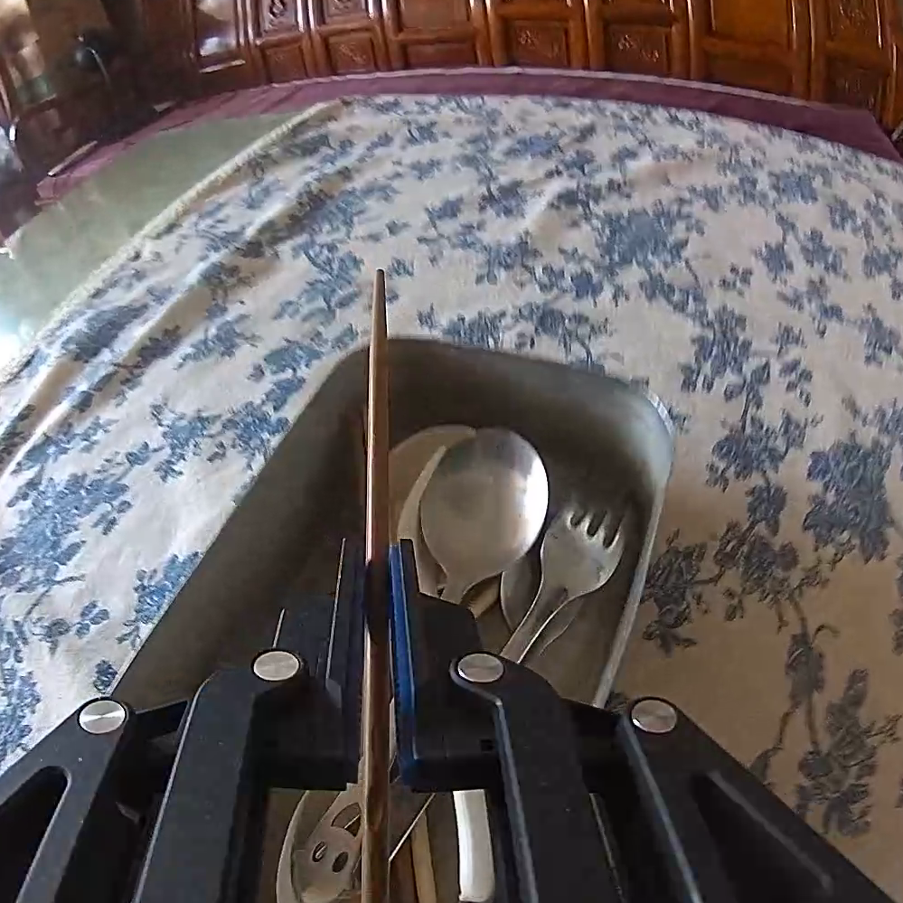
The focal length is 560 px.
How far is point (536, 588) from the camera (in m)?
0.17
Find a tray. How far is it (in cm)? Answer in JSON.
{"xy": [603, 437], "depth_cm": 18.7}
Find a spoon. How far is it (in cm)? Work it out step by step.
Location: (482, 506)
Edges: (426, 545), (541, 461)
Span in the image = √((541 − 426)² + (545 − 461)²) = 142 px
Physical span ≈ 4.8 cm
Depth = focal length × physical span / span in the image = 560 × 4.8 / 142 = 18.9 cm
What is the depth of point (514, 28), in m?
0.97
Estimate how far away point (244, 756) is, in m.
0.06
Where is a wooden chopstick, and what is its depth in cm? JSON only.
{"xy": [377, 445], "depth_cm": 14.8}
